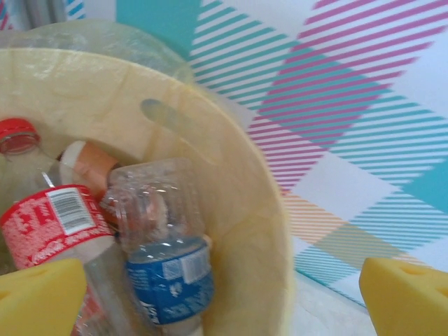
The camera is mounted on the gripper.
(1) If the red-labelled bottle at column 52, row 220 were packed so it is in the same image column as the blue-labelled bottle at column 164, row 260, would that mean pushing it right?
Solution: yes
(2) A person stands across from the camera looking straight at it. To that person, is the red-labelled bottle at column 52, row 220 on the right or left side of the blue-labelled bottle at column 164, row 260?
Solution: right
